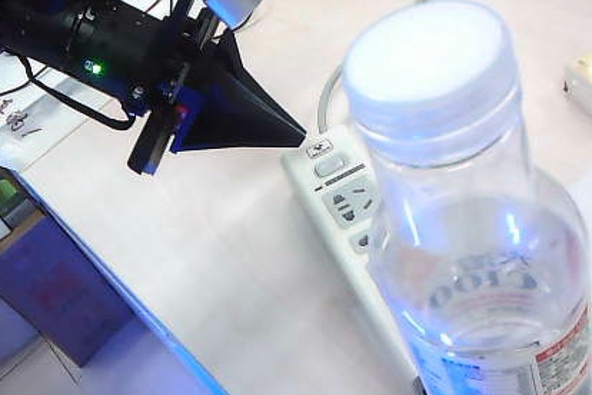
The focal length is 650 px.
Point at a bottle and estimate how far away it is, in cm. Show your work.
Location: (479, 258)
Opposite edges: (378, 287), (578, 209)
Size in the image = √((578 - 378)² + (287 - 209)²) = 215 px
True size ≈ 6.1 cm
Distance from the camera = focal length · true size / size in the image = 650 · 6.1 / 215 = 18.4 cm
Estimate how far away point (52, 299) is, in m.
1.362
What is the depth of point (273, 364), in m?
0.408
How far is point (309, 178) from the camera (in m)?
0.455
